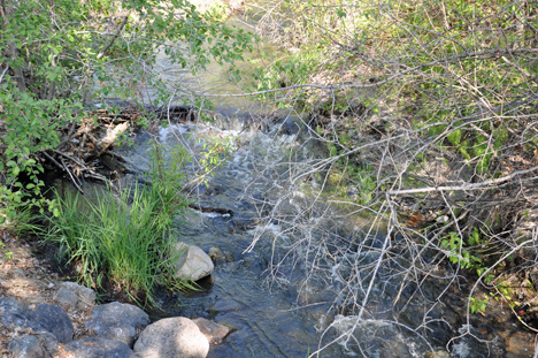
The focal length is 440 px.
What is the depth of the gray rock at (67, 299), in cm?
403.5
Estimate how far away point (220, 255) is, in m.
5.555
